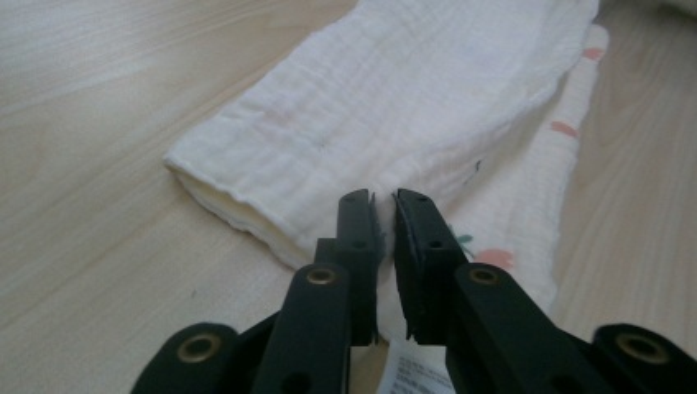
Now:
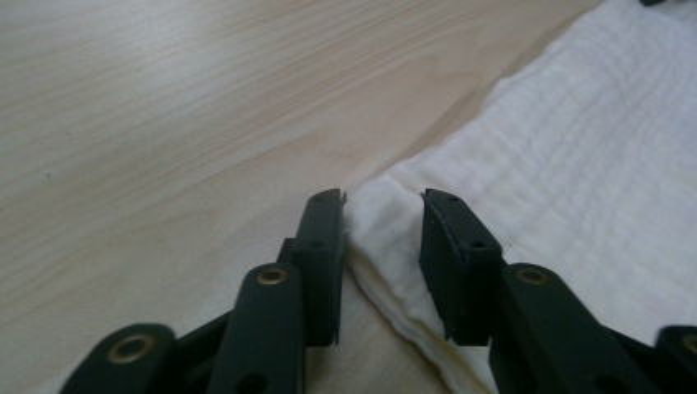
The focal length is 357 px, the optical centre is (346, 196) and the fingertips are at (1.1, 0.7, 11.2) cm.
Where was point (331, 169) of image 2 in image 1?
[154, 95]
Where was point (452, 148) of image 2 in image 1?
[265, 82]
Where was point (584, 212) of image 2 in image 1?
[382, 119]
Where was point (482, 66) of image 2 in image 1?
[311, 21]
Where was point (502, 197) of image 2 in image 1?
[311, 110]
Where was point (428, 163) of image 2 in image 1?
[246, 95]
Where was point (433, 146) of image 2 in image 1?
[252, 84]
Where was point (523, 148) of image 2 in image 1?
[325, 75]
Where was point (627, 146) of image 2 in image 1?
[420, 69]
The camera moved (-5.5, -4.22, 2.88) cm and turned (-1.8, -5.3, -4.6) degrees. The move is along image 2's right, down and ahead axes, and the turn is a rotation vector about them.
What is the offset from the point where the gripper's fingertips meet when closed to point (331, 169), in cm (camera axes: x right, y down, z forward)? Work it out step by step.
Match in image 1: (154, 95)
Lens distortion: small
With the camera's turn undone = (154, 95) rotated by (1.8, 5.3, 4.6) degrees = (202, 74)
Disparity in x = 202 - 331 = -129 px
Pixels from centre = 202 - 346 = -144 px
Depth = (focal length * move right - pixels from centre * move ahead) / disparity = (357 * (-5.5) - (-144) * 2.88) / (-129) = (-1963.5 - (-414.72)) / (-129) = -1548.78 / (-129) = 12.0 cm
Right of the camera = (x - centre x) * depth / focal length = (331 - 346) * 12.0 / 357 = -0.5 cm
Down from the camera = (y - centre y) * depth / focal length = (169 - 196) * 12.0 / 357 = -0.9 cm
From the fingertips = (right, down, depth) - fingertips = (-0.5, -0.9, 12.0) - (1.1, 0.7, 11.2) = (-1.6, -1.6, 0.8) cm
Would the fingertips close on that exact spot? maybe
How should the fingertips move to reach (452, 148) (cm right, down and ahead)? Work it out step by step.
Match in image 1: (265, 82)
Lens distortion: small
With the camera's turn undone = (265, 82) rotated by (1.8, 5.3, 4.6) degrees = (308, 67)
Disparity in x = 308 - 452 = -144 px
Pixels from centre = 308 - 346 = -38 px
Depth = (focal length * move right - pixels from centre * move ahead) / disparity = (357 * (-5.5) - (-38) * 2.88) / (-144) = (-1963.5 - (-109.44)) / (-144) = -1854.06 / (-144) = 12.9 cm
Right of the camera = (x - centre x) * depth / focal length = (452 - 346) * 12.9 / 357 = 3.8 cm
Down from the camera = (y - centre y) * depth / focal length = (148 - 196) * 12.9 / 357 = -1.7 cm
From the fingertips = (right, down, depth) - fingertips = (3.8, -1.7, 12.9) - (1.1, 0.7, 11.2) = (2.7, -2.4, 1.7) cm
Would the fingertips close on that exact spot? no
